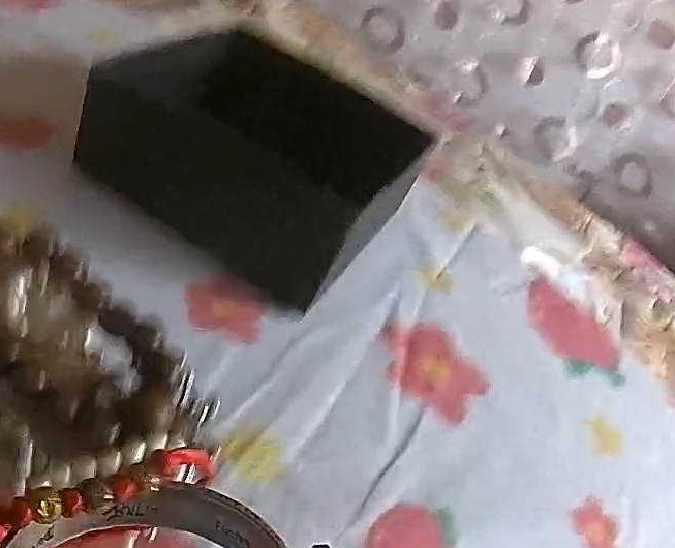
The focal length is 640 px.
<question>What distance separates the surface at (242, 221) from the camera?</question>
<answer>Around 246 millimeters.</answer>
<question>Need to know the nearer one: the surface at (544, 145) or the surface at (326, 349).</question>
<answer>The surface at (326, 349).</answer>
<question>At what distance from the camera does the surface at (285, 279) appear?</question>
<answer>Around 250 millimeters.</answer>
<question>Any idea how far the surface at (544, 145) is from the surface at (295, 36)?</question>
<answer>Around 1072 millimeters.</answer>
